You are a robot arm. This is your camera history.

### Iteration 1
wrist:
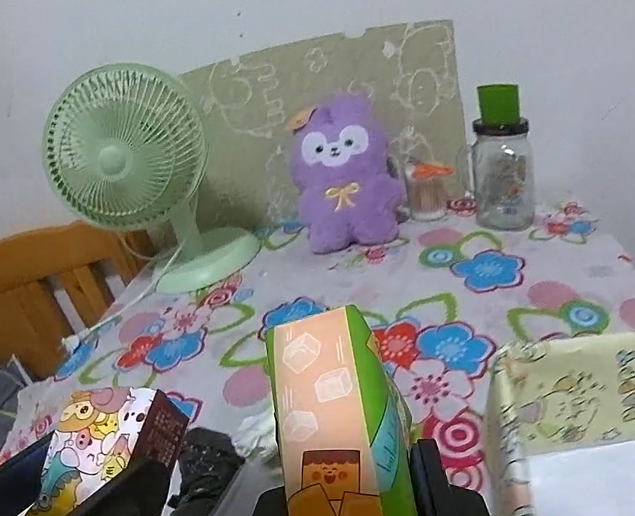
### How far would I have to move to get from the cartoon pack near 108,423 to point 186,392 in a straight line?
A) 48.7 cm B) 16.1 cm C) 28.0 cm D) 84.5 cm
C

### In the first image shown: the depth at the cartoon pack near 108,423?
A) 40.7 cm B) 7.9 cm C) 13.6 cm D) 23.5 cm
C


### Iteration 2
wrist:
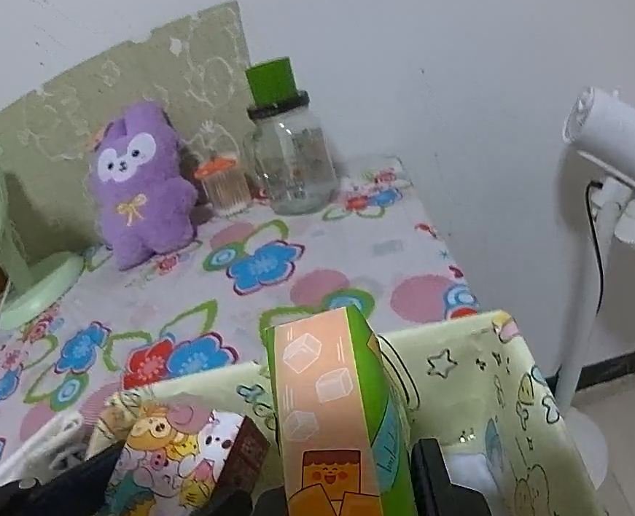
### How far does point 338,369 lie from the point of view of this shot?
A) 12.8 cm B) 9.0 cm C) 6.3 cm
B

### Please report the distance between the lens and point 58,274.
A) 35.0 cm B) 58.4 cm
B


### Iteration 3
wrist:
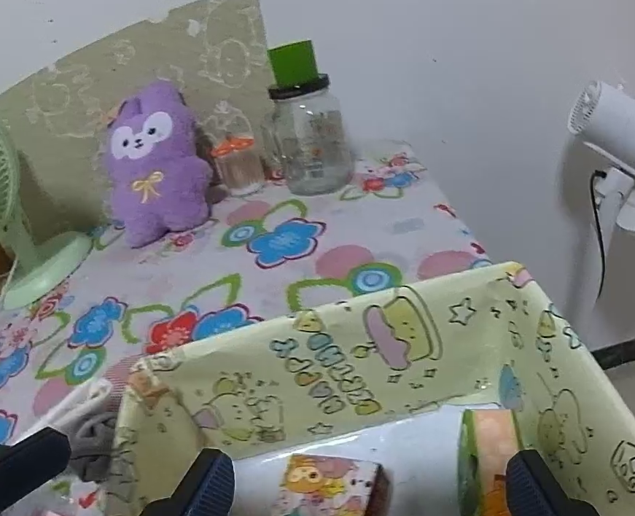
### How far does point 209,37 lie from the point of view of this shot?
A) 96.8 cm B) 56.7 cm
B

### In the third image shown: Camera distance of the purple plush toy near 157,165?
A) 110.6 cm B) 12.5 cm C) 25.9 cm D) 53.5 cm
D

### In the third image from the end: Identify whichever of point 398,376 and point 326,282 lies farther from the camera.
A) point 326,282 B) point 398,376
A


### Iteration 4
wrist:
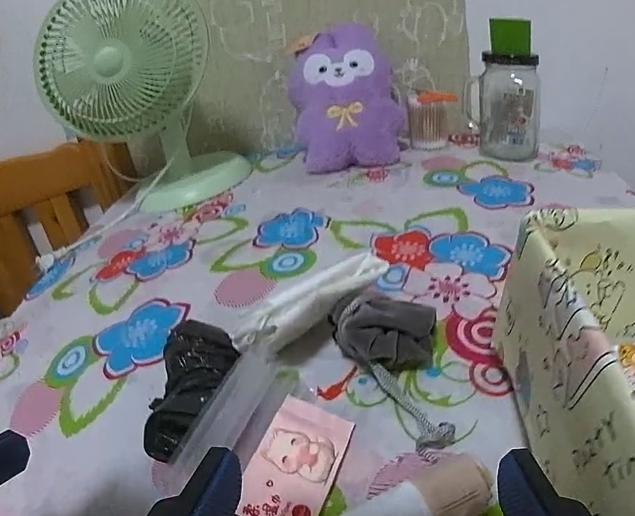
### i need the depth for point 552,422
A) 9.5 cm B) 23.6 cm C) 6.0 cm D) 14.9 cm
D

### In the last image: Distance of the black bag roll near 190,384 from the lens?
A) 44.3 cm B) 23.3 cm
B

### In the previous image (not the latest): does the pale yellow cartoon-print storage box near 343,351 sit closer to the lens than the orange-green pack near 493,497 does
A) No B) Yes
A

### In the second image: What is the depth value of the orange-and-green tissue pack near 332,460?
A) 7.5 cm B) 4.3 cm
A

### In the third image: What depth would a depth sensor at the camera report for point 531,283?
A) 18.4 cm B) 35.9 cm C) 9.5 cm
A

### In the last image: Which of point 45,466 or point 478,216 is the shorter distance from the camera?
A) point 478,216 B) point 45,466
B

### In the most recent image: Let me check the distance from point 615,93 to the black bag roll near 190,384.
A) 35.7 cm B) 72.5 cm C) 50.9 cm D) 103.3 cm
B

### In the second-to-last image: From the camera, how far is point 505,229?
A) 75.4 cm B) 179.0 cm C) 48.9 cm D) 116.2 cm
A

